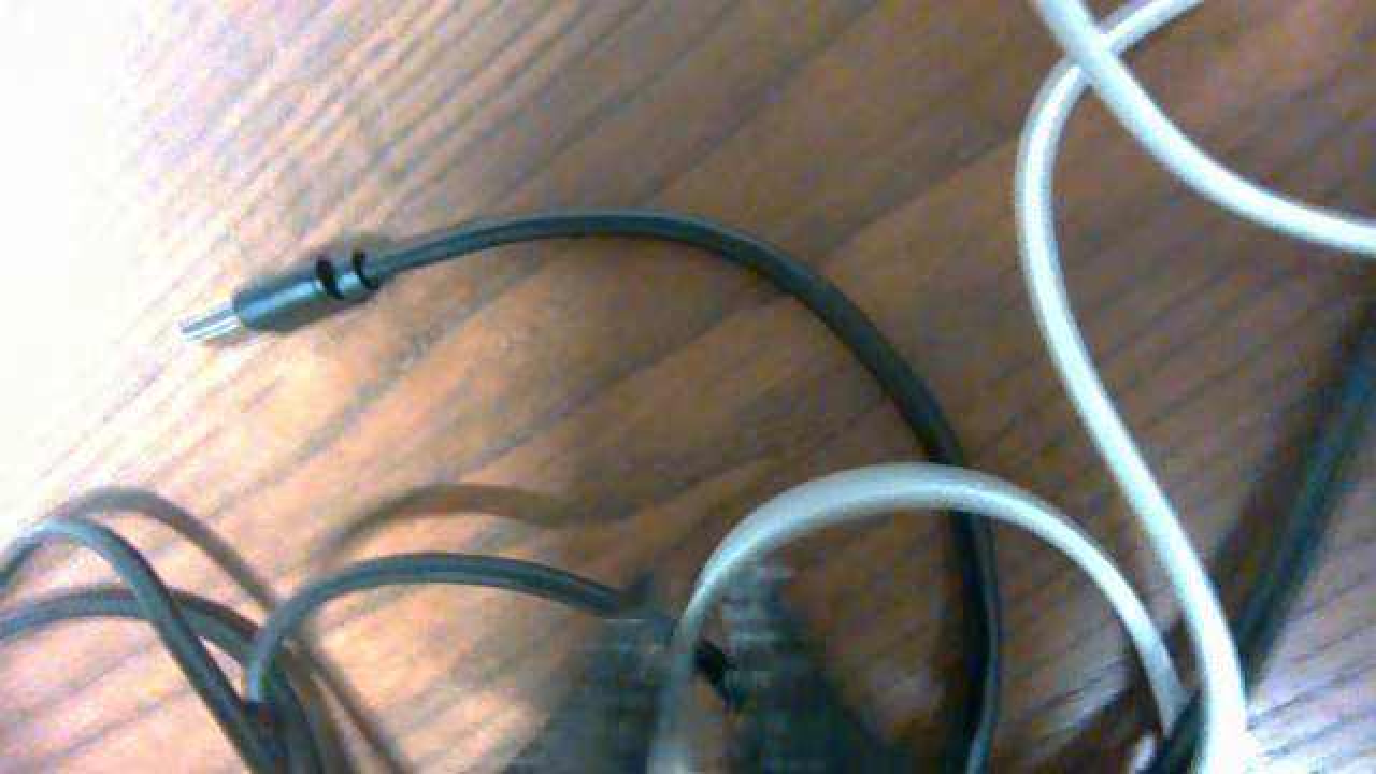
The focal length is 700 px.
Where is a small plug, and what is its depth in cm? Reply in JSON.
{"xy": [293, 297], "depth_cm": 13.6}
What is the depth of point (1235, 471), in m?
0.087
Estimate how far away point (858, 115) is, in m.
0.106
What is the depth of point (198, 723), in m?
0.143
